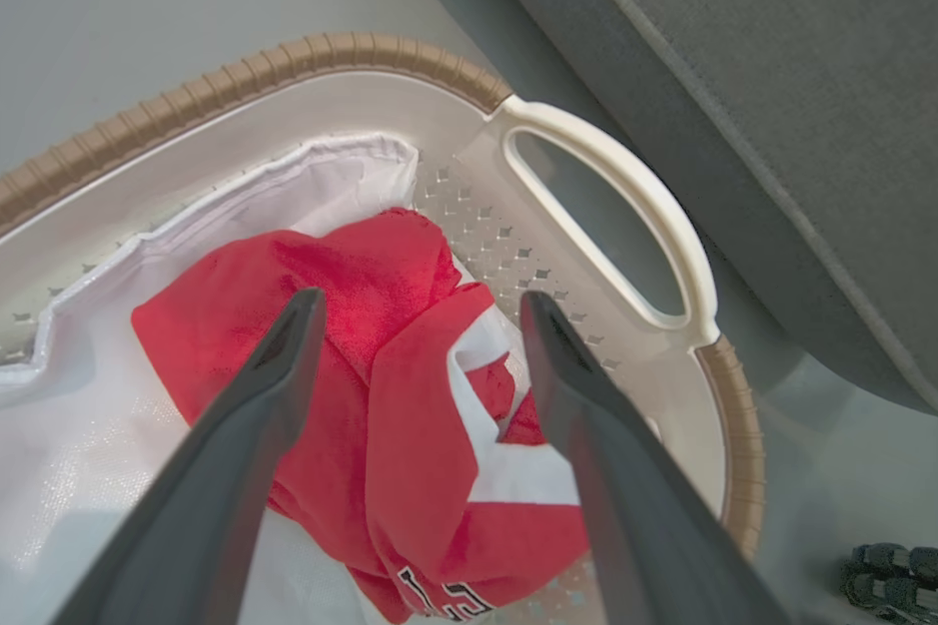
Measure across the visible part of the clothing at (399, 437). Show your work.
Real size ≈ 15.6 cm
Opposite edges: (249, 238), (521, 597)
Size in pixels = √((521 - 249)² + (597 - 238)²) = 450 px
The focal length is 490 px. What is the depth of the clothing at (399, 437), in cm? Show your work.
Depth = focal length · real size / size in pixels = 490 · 15.6 / 450 = 17.0 cm
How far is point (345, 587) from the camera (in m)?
0.226
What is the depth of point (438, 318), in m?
0.175
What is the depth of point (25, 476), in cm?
19.9
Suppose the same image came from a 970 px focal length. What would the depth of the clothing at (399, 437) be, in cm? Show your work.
Depth = focal length · real size / size in pixels = 970 · 15.6 / 450 = 33.6 cm
